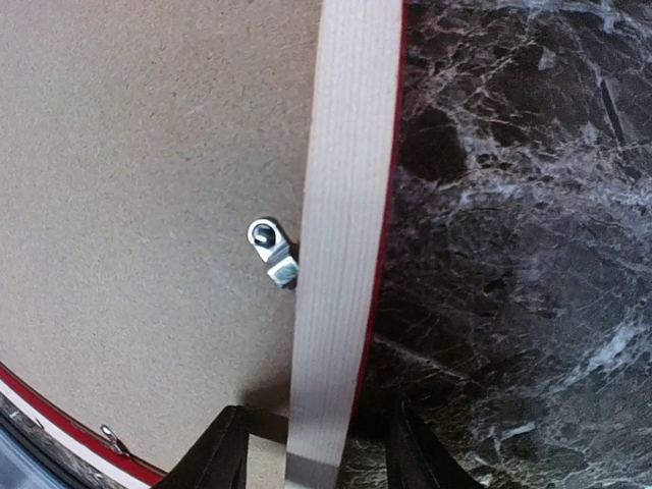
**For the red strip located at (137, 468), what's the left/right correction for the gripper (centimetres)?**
The lateral shift required before the jaws line up with the red strip located at (137, 468) is 8.2 centimetres to the left.

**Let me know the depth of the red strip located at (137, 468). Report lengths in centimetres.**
The distance from the camera to the red strip located at (137, 468) is 12.1 centimetres.

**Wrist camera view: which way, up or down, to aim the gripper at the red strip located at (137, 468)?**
To face the red strip located at (137, 468) head-on, the arm should shift in its camera frame down.

